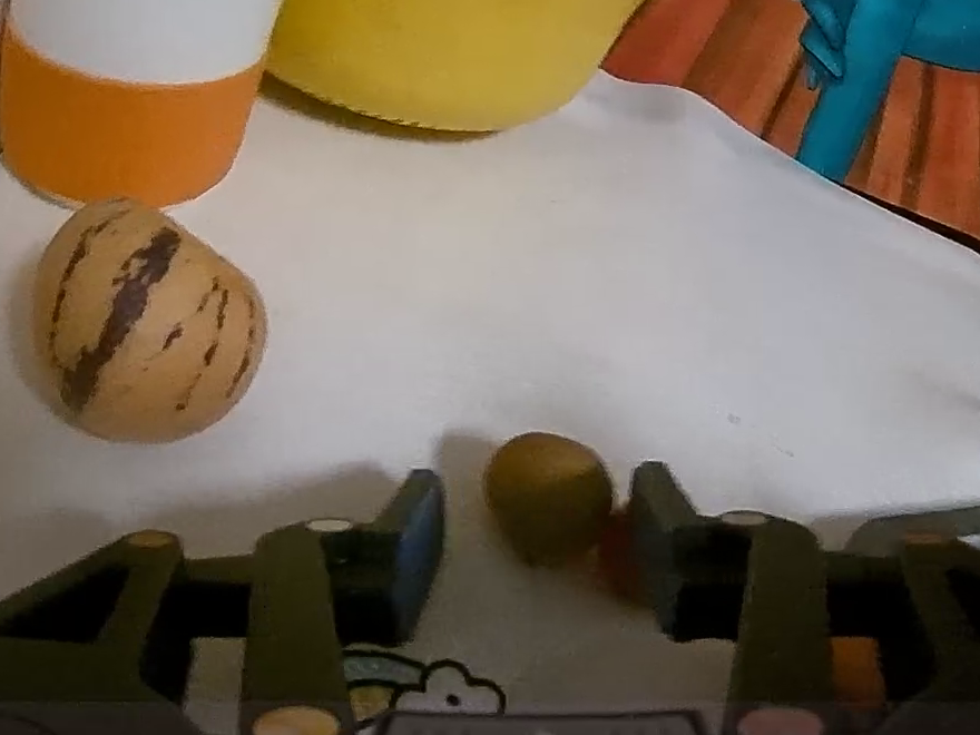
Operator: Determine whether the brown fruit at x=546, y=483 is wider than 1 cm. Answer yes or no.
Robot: Yes
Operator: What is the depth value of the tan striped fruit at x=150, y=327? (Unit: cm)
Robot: 13.2 cm
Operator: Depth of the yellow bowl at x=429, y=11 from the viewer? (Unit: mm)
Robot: 253 mm
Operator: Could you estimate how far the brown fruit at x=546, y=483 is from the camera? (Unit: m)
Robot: 0.166 m
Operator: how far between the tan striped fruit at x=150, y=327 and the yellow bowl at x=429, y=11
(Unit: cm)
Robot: 15.8 cm
